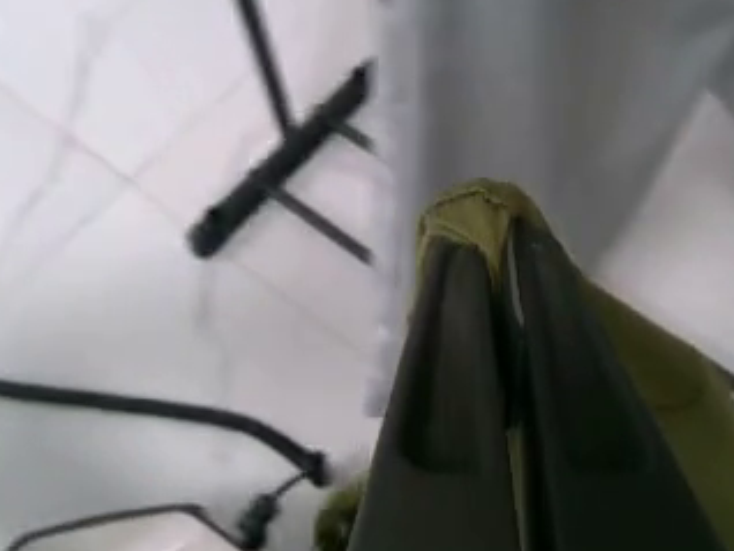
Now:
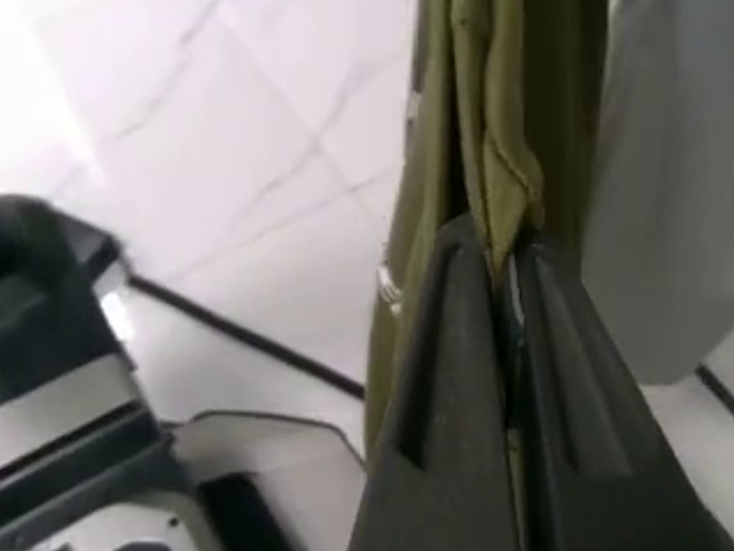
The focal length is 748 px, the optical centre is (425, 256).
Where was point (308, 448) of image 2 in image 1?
[162, 542]
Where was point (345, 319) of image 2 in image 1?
[168, 335]
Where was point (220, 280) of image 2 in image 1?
[4, 336]
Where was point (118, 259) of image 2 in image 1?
out of view
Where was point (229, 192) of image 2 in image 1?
out of view
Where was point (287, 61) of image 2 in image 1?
out of view
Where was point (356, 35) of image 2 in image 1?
out of view
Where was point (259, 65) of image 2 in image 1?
out of view
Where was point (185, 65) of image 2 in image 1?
out of view
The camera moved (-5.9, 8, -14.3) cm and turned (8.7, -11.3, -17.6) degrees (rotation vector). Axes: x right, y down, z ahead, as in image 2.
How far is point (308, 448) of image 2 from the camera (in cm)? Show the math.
Match in image 1: (162, 542)
Lens distortion: small
With the camera's turn undone = (162, 542) rotated by (-8.7, 11.3, 17.6) degrees = (216, 584)
Disparity in y = 584 - 448 = 136 px
Pixels from centre = 584 - 256 = 328 px
Depth = (focal length × move down - pixels from centre × move ahead) / disparity = (748 × 8 - 328 × (-14.3)) / 136 = (5984 - (-4690.4)) / 136 = 10674.4 / 136 = 78.5 cm
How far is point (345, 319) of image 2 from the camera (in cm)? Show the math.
Match in image 1: (168, 335)
Lens distortion: small
With the camera's turn undone = (168, 335) rotated by (-8.7, 11.3, 17.6) degrees = (291, 386)
Disparity in y = 386 - 319 = 67 px
Pixels from centre = 386 - 256 = 130 px
Depth = (focal length × move down - pixels from centre × move ahead) / disparity = (748 × 8 - 130 × (-14.3)) / 67 = (5984 - (-1859)) / 67 = 7843 / 67 = 117.1 cm
